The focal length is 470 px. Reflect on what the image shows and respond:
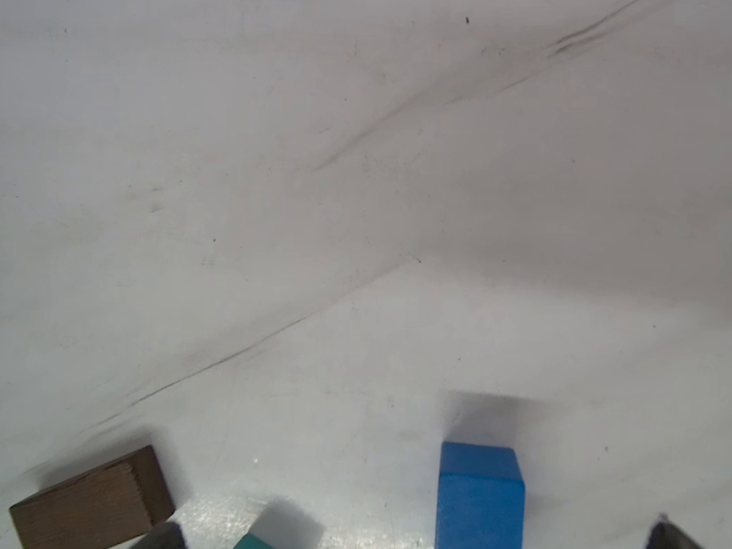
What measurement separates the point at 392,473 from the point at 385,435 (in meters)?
0.01

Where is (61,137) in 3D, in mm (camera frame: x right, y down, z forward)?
(-131, -56, 221)

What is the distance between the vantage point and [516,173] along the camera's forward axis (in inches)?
7.16

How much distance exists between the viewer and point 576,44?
17.7 centimetres

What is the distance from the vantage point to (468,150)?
186 mm

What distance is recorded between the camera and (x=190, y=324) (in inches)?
8.27

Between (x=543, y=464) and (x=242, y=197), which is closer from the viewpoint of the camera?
(x=543, y=464)

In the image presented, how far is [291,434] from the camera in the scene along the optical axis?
0.661 feet

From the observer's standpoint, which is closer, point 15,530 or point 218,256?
point 218,256

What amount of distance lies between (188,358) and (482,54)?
0.558 feet

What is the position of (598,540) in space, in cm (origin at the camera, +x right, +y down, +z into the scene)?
(9.2, 9.9, 17.6)

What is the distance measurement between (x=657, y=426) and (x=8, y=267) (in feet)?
0.93

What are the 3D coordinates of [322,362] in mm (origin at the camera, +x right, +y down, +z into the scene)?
(-17, 34, 199)

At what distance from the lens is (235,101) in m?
0.20

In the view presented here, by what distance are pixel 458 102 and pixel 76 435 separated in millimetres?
214

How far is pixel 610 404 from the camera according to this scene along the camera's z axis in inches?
6.89

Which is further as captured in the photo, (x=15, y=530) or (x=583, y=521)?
(x=15, y=530)

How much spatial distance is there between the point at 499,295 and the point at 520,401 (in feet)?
0.13

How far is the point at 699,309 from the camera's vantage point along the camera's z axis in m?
0.17

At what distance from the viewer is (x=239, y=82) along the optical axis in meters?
0.20

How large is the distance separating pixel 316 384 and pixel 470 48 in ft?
0.47
